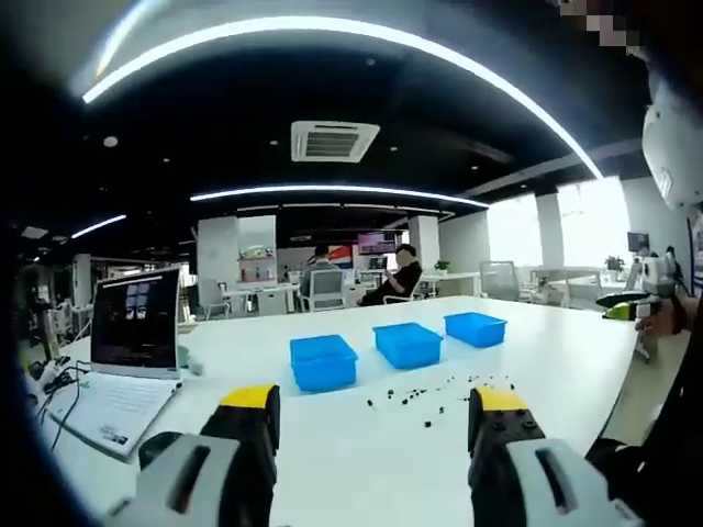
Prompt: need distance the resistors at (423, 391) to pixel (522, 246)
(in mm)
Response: 5013 mm

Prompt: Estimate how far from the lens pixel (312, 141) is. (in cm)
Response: 217.8 cm

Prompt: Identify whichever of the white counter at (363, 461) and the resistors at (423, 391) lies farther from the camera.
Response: the resistors

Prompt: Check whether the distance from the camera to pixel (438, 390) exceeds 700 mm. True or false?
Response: false

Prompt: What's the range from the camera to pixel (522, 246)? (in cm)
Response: 409.9 cm

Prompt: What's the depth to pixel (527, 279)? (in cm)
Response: 404.5 cm

